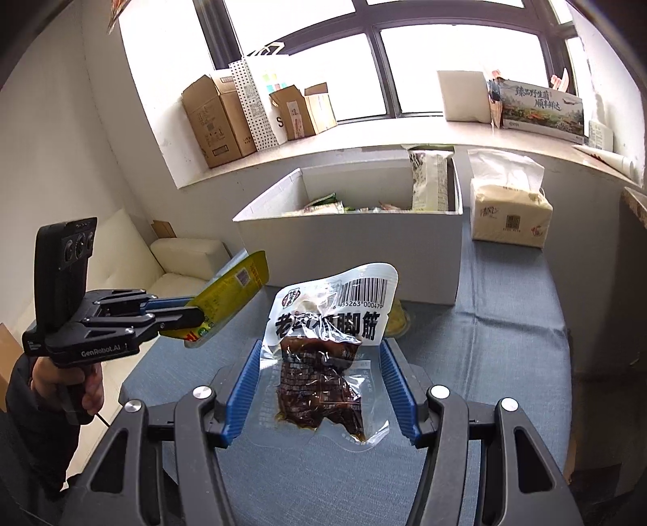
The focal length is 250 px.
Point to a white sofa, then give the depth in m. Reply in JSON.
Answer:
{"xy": [182, 259], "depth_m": 1.013}

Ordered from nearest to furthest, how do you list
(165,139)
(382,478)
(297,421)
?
(297,421), (382,478), (165,139)

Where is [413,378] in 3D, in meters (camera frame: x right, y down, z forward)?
(0.035, 0.036, 0.082)

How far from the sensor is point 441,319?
0.840 feet

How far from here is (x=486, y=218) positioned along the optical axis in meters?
0.30

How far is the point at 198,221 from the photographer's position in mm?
924

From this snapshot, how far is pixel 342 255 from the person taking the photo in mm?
285

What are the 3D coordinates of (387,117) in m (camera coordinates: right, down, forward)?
(0.277, -0.656, 0.822)

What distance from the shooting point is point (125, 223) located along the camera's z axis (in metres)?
1.00

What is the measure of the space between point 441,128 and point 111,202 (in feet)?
4.87

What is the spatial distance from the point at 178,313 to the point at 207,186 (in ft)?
2.36

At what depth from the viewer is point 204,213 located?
0.86m

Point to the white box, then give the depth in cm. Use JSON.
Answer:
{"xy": [348, 239], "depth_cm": 26.5}

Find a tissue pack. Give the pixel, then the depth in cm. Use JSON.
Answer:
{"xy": [510, 211], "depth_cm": 27.4}

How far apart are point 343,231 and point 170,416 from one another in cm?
23.4

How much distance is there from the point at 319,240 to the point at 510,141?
1.549ft

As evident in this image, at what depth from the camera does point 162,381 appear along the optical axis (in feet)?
0.94

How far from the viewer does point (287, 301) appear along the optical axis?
0.428 ft

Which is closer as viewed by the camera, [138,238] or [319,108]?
[319,108]

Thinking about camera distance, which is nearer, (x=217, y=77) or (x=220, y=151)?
(x=217, y=77)
